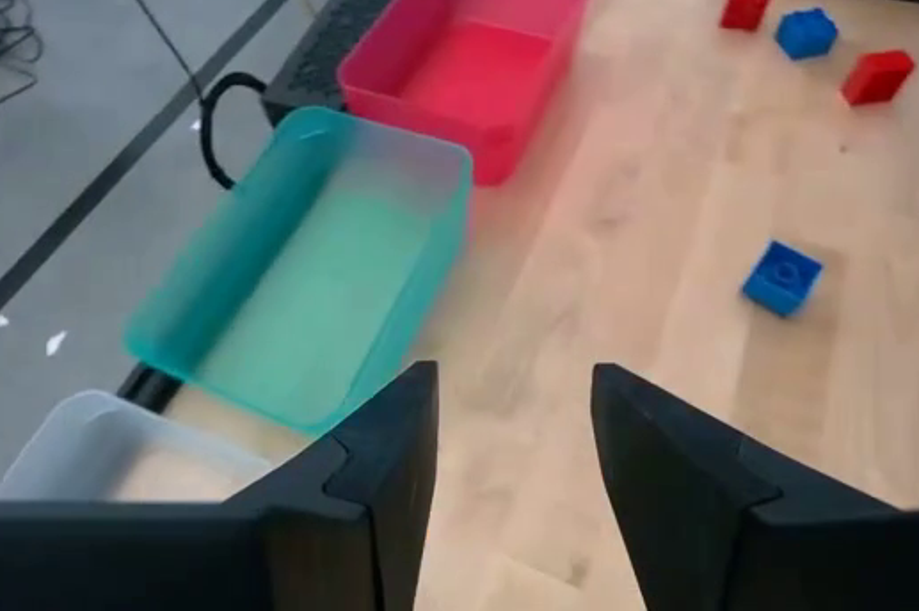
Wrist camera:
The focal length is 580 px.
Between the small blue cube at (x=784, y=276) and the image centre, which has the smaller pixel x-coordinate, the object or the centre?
The centre
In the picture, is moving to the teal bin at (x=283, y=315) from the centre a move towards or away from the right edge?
Away from
